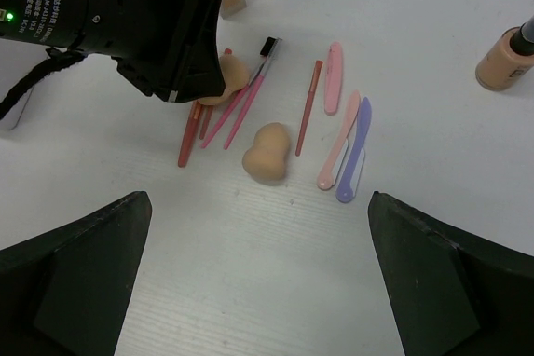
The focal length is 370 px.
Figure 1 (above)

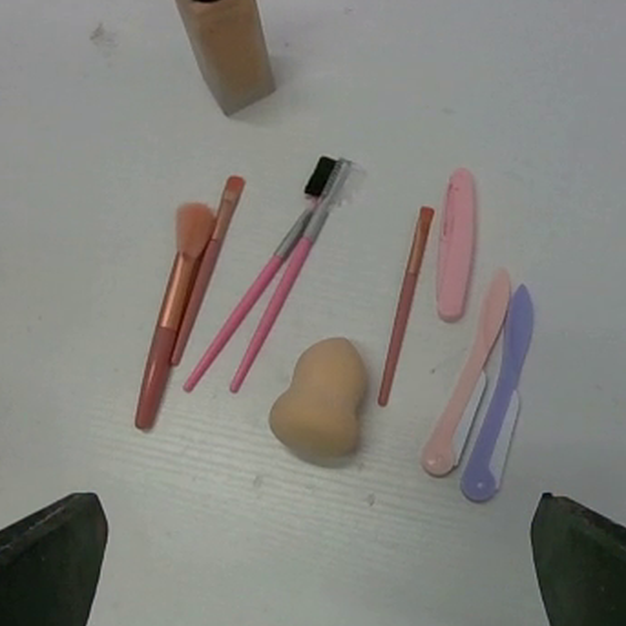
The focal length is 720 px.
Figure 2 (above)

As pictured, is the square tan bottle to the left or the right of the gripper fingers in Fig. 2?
left

